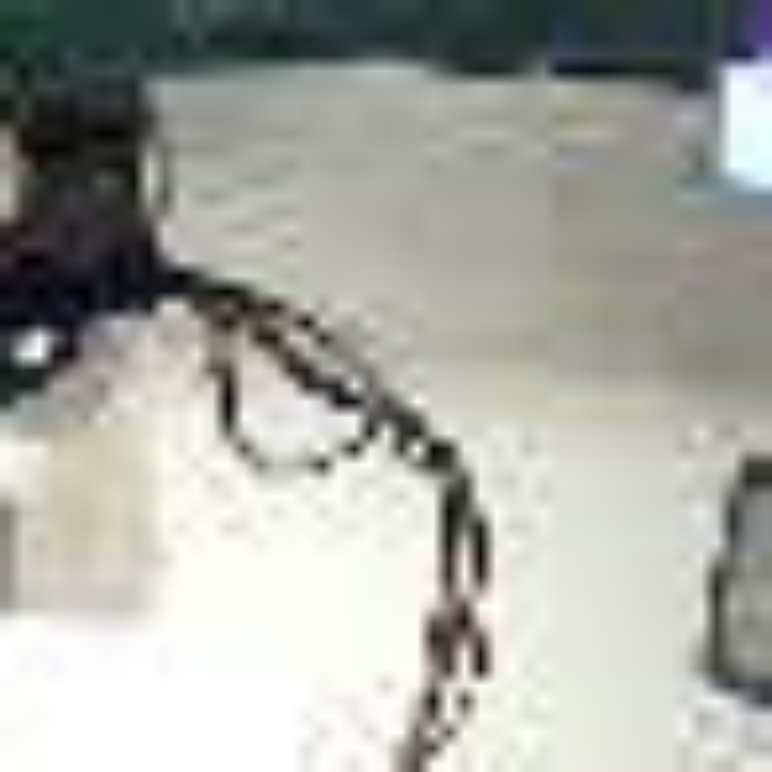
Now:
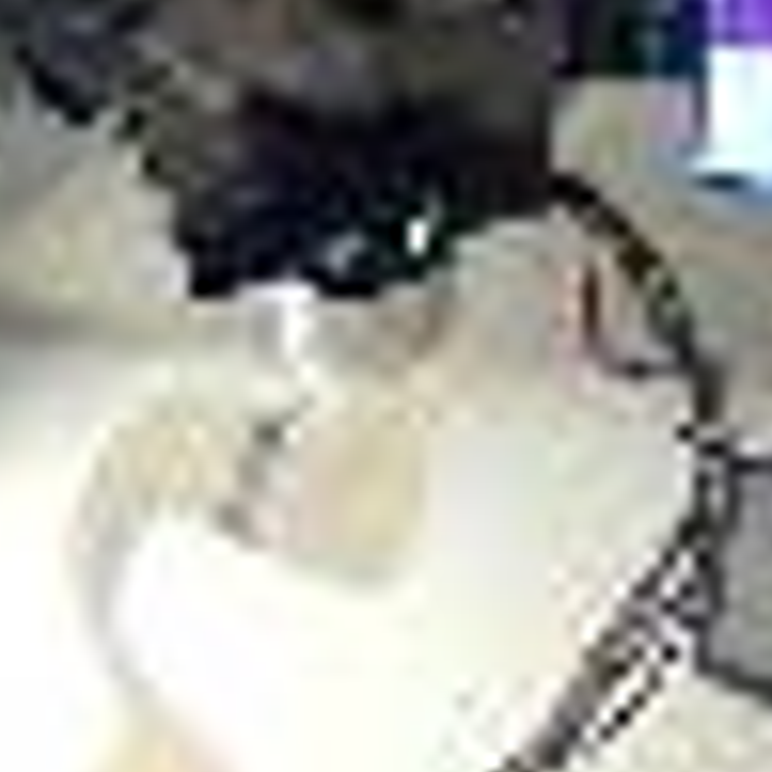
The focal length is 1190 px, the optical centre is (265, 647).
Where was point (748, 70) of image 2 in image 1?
[760, 76]
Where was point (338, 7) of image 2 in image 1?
moved
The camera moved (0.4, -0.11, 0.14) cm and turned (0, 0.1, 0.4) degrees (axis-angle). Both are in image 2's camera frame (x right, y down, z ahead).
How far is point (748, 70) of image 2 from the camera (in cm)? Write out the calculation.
Match in image 1: (760, 76)
Lens distortion: too large to triangulate
Depth by eye ≈ 181.6 cm
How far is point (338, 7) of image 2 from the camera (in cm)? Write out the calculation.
Match in image 1: it moved, so can't triangulate
Depth by eye ≈ 28.6 cm
